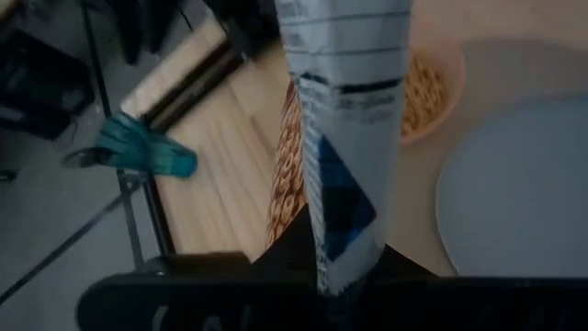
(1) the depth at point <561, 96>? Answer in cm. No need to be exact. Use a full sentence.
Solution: Relative to the camera, point <561, 96> sits at a depth of 34 centimeters.
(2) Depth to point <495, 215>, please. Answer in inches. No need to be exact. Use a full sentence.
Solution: Point <495, 215> lies at roughly 14 inches from the camera.
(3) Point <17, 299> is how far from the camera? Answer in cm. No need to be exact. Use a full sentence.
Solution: Measured from the camera, point <17, 299> is 220 centimeters away.
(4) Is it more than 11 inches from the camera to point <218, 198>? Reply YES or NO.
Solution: YES
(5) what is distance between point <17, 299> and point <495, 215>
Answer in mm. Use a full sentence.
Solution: The distance separating point <17, 299> and point <495, 215> is roughly 3092 millimeters.
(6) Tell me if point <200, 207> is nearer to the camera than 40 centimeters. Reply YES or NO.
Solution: NO
